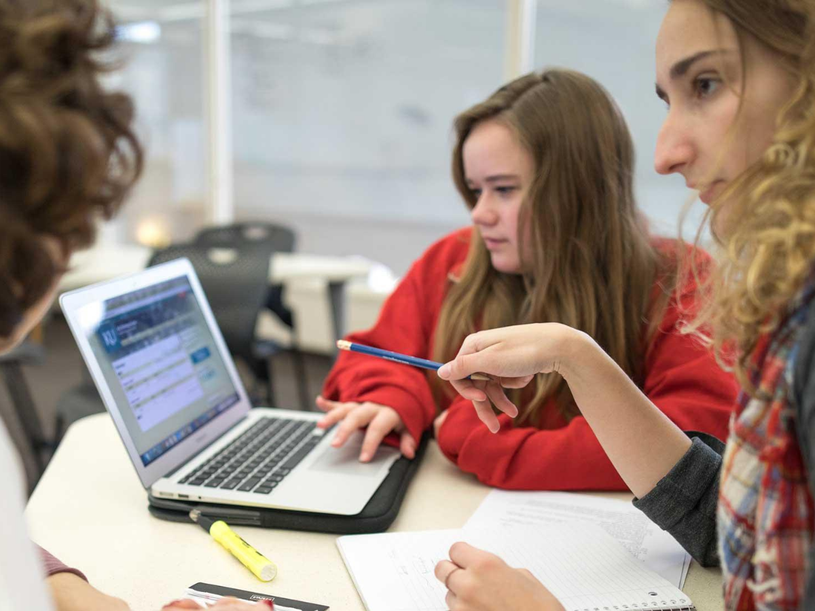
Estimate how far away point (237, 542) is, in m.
0.86
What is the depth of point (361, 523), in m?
0.93
